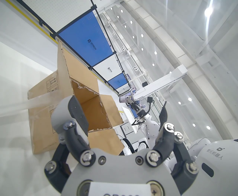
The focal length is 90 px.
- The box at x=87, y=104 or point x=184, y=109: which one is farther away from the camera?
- Point x=184, y=109
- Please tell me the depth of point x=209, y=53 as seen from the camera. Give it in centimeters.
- ~318.7 cm
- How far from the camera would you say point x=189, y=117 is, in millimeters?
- ~5151 mm
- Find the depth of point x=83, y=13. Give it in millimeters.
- ~1723 mm
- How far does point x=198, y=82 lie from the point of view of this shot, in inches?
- ~150.3 in
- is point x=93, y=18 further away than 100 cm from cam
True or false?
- True
